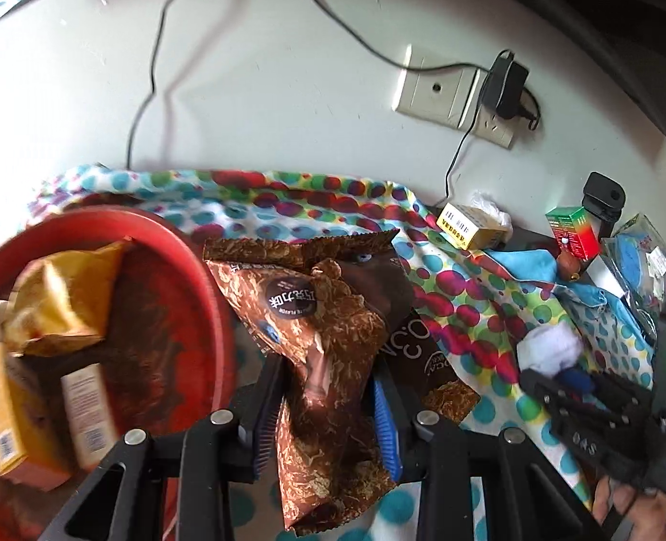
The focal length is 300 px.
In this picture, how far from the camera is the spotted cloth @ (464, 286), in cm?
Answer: 27.7cm
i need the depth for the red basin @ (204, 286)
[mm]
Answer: 183mm
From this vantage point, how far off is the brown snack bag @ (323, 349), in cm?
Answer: 9.1cm
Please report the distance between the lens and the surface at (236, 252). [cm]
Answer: 12.5cm
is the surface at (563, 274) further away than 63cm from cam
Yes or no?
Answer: No
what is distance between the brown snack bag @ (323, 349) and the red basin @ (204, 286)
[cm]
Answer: 12.4cm
